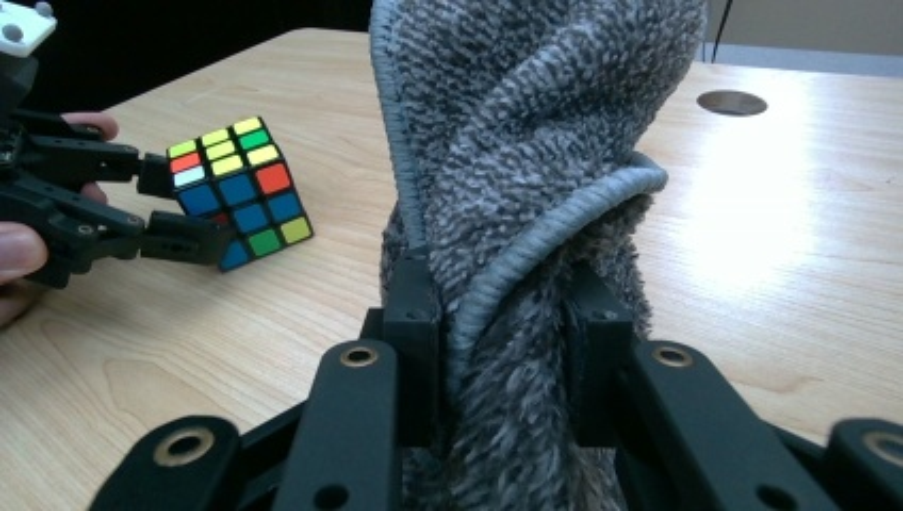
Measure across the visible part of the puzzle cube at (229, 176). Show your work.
Actual size ≈ 7.7 cm
Edge pixels: (212, 132), (262, 257)
Size in the image = √((262 − 212)² + (257 − 132)²) = 135 px
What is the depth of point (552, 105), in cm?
8.4
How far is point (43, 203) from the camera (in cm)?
19.4
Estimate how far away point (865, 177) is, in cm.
27.7
